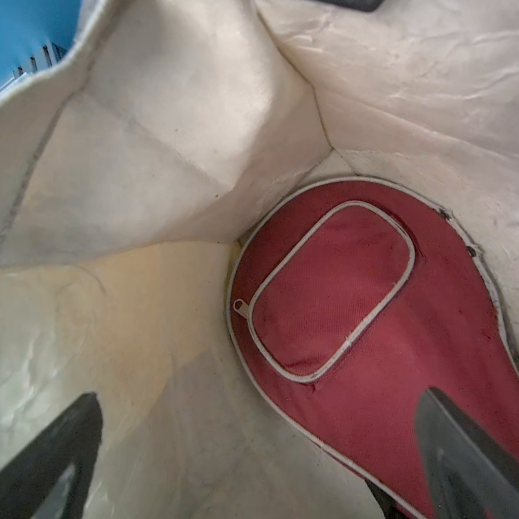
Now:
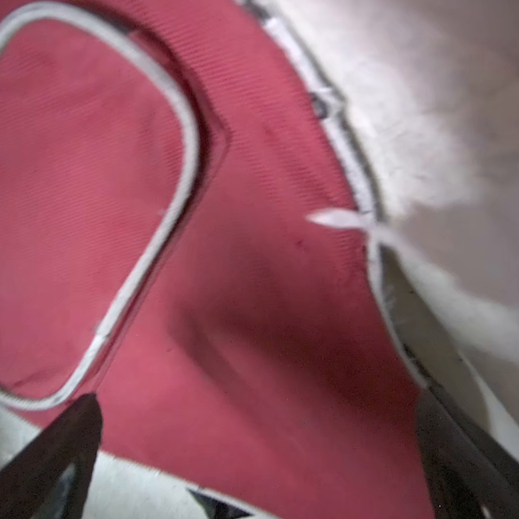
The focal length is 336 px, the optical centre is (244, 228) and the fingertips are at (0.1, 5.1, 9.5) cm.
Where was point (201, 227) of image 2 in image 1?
[407, 305]
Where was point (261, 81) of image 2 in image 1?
[444, 240]
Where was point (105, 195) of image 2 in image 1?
[361, 280]
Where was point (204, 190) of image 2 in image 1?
[412, 281]
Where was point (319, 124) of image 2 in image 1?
[471, 259]
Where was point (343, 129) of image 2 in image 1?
[482, 262]
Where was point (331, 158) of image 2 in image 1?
[477, 274]
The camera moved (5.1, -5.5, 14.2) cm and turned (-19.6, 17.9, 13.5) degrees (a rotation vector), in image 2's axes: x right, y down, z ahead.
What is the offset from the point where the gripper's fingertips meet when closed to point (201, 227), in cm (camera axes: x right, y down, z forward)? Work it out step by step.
Match in image 1: (407, 305)
Lens distortion: small
With the camera's turn undone = (407, 305) rotated by (19.6, -17.9, -13.5) degrees = (290, 162)
Shift in x = 290 − 201 = 89 px
Pixels from centre = 290 − 244 = 46 px
Depth = (focal length × move right − pixels from centre × move ahead) / shift = (336 × 5.1 − 46 × 14.2) / 89 = (1713.6 − 653.2) / 89 = 1060.4 / 89 = 11.9 cm
Right of the camera = (x − centre x) × depth / focal length = (201 − 244) × 11.9 / 336 = -1.5 cm
Down from the camera = (y − centre y) × depth / focal length = (227 − 228) × 11.9 / 336 = 0.0 cm
From the fingertips = (right, down, depth) − fingertips = (-1.5, 0.0, 11.9) − (0.1, 5.1, 9.5) = (-1.6, -5.1, 2.4) cm
Would the fingertips close on that exact spot? no
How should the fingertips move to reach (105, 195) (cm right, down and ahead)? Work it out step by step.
Match in image 1: (361, 280)
Lens distortion: small
With the camera's turn undone = (361, 280) rotated by (19.6, -17.9, -13.5) degrees = (248, 149)
Shift in x = 248 − 105 = 143 px
Pixels from centre = 248 − 244 = 4 px
Depth = (focal length × move right − pixels from centre × move ahead) / shift = (336 × 5.1 − 4 × 14.2) / 143 = (1713.6 − 56.8) / 143 = 1656.8 / 143 = 11.6 cm
Right of the camera = (x − centre x) × depth / focal length = (105 − 244) × 11.6 / 336 = -4.8 cm
Down from the camera = (y − centre y) × depth / focal length = (195 − 228) × 11.6 / 336 = -1.1 cm
From the fingertips = (right, down, depth) − fingertips = (-4.8, -1.1, 11.6) − (0.1, 5.1, 9.5) = (-4.9, -6.2, 2.1) cm
Would the fingertips close on that exact spot? no
